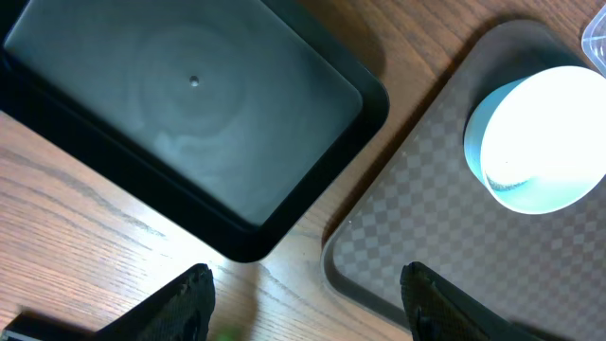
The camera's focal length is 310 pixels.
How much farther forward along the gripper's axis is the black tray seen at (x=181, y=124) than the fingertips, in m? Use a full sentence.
Measured along the approach axis, the fingertips are short of the black tray seen at (x=181, y=124) by 0.183 m.

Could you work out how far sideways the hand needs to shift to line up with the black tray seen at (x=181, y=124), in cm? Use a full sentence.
With respect to the gripper tips, the lateral displacement of the black tray seen at (x=181, y=124) is 10.6 cm to the left.

